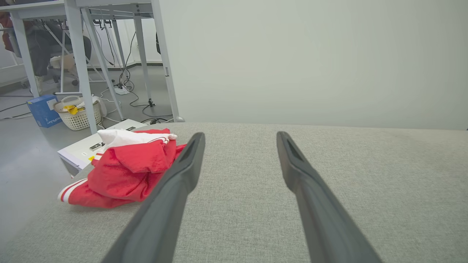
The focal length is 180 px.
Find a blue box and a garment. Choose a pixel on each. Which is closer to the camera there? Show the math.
Blue box: pixel (46, 116), depth: about 109.2 cm
Garment: pixel (132, 165), depth: about 21.5 cm
Depths: 21.5 < 109.2
Closer to the camera: garment
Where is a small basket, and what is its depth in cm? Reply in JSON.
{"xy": [77, 122], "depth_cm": 103.9}
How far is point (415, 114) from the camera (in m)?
0.577
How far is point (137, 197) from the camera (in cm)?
23.1
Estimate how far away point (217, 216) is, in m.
0.227
